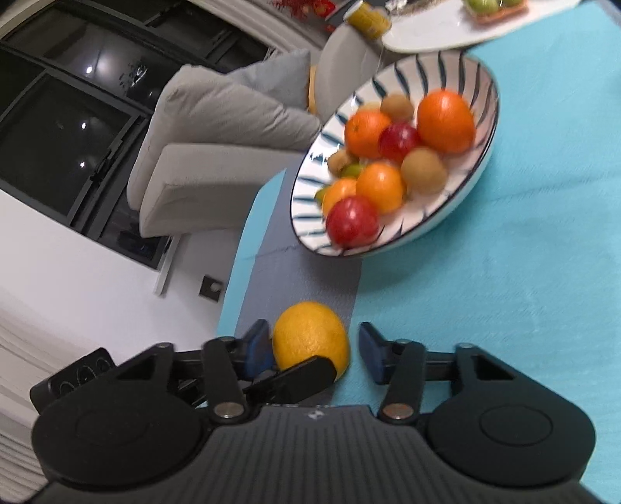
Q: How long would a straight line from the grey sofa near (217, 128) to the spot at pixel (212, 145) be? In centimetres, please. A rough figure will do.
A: 3 centimetres
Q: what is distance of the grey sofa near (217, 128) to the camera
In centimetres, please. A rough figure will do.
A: 47 centimetres
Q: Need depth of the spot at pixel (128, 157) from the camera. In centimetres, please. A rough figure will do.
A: 103 centimetres
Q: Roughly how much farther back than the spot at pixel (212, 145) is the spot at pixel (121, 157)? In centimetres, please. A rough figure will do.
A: 52 centimetres
